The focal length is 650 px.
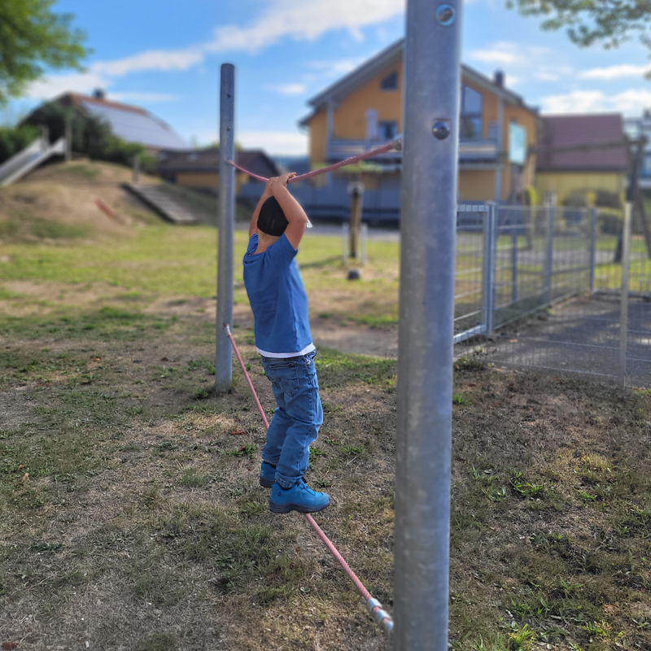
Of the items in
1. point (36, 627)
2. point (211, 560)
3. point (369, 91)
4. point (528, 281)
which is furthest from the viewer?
point (369, 91)

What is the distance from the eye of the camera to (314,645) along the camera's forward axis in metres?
2.62

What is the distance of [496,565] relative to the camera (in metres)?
3.20

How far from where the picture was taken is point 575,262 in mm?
11664

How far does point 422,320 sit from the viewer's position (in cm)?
196

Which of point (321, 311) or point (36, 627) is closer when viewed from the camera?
point (36, 627)

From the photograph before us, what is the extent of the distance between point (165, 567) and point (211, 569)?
216mm

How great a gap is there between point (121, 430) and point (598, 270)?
489 inches

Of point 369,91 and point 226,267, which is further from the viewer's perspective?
point 369,91

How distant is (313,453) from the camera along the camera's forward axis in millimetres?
4398

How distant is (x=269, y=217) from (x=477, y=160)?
3132 cm

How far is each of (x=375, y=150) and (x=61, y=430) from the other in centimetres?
330

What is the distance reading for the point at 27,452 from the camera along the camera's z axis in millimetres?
4258

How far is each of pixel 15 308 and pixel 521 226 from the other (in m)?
7.06

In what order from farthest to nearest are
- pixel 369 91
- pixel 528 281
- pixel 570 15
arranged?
pixel 369 91
pixel 570 15
pixel 528 281

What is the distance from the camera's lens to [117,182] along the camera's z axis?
27.8 metres

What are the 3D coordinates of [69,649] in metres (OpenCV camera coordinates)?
(-1.01, 1.28, 2.56)

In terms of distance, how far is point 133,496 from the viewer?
12.3 feet

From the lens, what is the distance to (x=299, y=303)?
129 inches

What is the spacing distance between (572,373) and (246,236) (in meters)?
16.3

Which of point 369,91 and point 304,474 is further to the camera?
point 369,91

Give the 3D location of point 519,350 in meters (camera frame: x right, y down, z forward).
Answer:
(2.16, 0.28, 7.25)

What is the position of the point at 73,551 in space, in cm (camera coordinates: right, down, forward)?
(-124, 111, 320)
